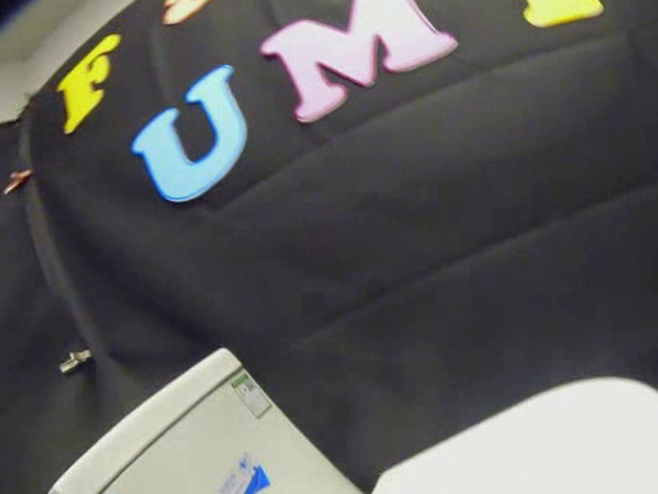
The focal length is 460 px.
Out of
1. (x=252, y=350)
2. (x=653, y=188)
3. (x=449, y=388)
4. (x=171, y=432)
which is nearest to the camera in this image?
(x=171, y=432)

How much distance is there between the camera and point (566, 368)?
846 mm

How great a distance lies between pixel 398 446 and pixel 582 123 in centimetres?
91.4

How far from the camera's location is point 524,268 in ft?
2.791

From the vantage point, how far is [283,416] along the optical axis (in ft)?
2.025

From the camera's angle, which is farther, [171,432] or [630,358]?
[630,358]

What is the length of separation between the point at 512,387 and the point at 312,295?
0.495 metres

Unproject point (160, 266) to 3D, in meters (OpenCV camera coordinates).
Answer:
(-0.445, 0.025, 1.156)

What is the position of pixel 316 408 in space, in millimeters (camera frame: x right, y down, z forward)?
(-47, 422, 1047)

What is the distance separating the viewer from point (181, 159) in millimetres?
1123

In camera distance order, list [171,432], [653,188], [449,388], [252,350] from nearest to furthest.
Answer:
[171,432], [653,188], [449,388], [252,350]

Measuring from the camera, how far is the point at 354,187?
0.953m

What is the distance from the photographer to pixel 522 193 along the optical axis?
0.836 metres

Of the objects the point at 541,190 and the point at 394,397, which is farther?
the point at 394,397

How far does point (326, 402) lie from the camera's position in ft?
3.397

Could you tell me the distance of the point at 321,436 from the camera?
1.058m

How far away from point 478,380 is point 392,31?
35.23 inches

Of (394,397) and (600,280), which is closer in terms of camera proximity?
(600,280)

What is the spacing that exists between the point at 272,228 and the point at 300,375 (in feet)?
1.250

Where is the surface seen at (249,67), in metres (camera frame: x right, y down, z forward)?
(-0.244, -0.500, 1.046)

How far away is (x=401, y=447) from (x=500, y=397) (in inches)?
11.34

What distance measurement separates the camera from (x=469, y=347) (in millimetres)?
906

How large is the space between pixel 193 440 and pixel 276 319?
0.569 metres
